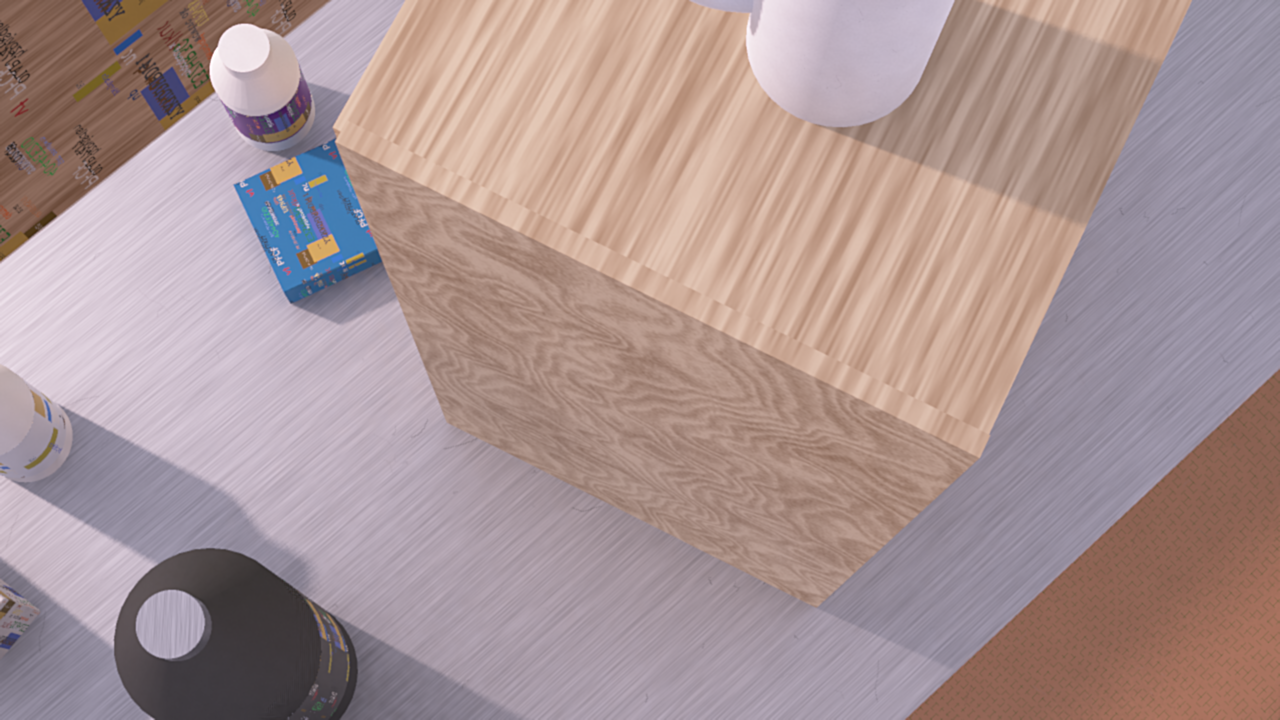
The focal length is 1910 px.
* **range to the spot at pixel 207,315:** 1.191 metres.
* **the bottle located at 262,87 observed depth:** 1.134 metres.
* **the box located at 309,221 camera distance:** 1.177 metres.
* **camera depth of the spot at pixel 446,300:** 0.842 metres.
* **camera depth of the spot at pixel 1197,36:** 1.247 metres.
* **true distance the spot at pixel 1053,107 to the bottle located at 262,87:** 0.585 metres.
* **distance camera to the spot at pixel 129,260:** 1.198 metres.
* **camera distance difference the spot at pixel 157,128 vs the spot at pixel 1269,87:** 0.773 metres.
